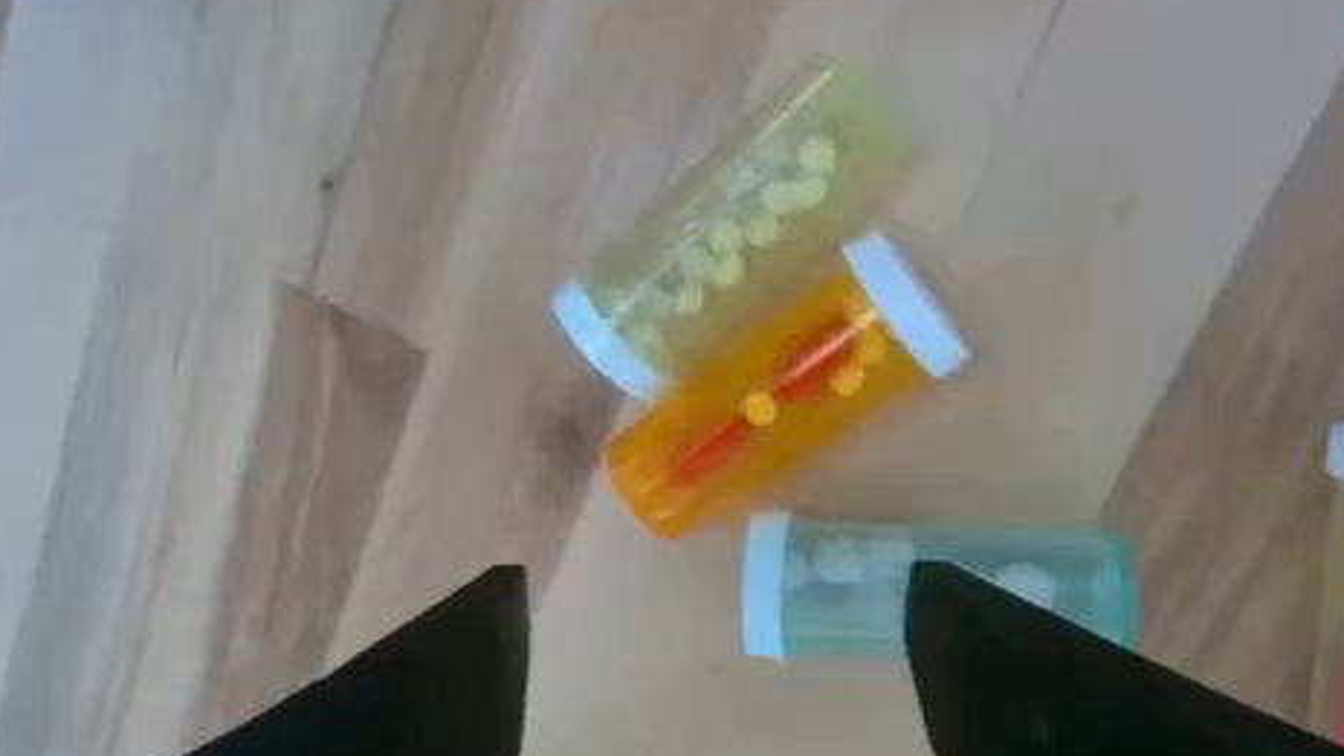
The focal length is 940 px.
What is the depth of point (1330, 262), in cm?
14.9
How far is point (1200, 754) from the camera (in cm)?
6.2
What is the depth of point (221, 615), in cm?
22.6
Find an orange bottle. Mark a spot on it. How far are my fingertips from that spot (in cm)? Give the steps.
Where the fingertips would meet: pixel (729, 608), depth ≈ 11.0 cm
Orange bottle: pixel (861, 337), depth ≈ 16.4 cm
Forward = object depth − fingertip depth = 16.4 − 11.0 = 5.4 cm
Right of the fingertips ≈ 2.8 cm
Down from the fingertips ≈ -3.8 cm
Total distance = √(forward² + right² + down²) = √(5.4² + 2.8² + (-3.8)²) = 7.2 cm
